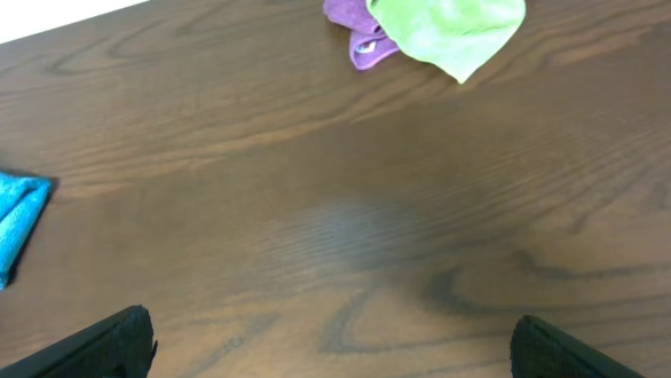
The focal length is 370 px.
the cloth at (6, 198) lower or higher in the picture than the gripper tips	higher
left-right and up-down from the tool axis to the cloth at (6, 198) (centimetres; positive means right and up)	[-33.7, -8.1]
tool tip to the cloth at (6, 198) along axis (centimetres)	27.4
